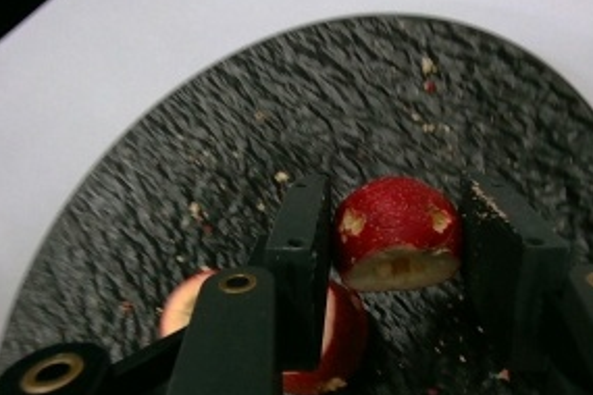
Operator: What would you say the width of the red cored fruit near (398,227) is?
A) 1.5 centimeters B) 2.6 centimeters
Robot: B)
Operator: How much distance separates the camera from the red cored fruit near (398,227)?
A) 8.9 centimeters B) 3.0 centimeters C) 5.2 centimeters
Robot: A)
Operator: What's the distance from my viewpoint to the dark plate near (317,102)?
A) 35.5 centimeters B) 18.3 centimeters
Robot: B)
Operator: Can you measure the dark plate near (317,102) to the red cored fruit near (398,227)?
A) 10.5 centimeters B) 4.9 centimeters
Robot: A)
